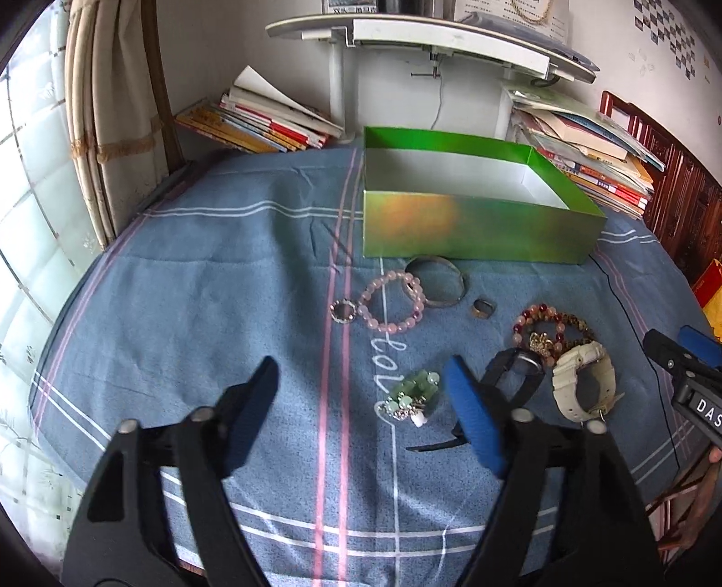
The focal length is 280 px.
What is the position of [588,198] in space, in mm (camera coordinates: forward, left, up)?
(241, -275, 112)

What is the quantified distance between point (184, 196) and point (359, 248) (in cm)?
32.8

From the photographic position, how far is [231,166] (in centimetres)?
43.3

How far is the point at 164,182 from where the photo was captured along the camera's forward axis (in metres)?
0.376

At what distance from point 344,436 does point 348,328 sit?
0.281 feet

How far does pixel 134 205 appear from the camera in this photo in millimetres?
331

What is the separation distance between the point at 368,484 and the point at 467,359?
0.115 meters

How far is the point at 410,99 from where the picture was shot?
49.6 cm

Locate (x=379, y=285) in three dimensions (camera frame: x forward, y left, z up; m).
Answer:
(0.240, -0.016, 0.007)

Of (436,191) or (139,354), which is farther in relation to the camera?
(436,191)

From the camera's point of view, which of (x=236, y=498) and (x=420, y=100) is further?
(x=420, y=100)

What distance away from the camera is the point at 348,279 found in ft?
0.825

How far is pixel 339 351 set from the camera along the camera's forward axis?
0.666ft

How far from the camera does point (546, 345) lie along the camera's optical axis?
0.185m

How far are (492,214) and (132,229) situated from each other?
0.476 metres

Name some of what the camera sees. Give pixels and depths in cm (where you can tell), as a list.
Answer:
- metal bangle [437, 286]
- white watch [585, 384]: 17.1 cm
- pink bead bracelet [392, 302]
- empty green box [475, 234]: 24.3 cm
- curtain [116, 115]
- green pendant [412, 398]: 16.9 cm

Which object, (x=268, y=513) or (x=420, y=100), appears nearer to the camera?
(x=268, y=513)

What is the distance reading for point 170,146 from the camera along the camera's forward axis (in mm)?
372
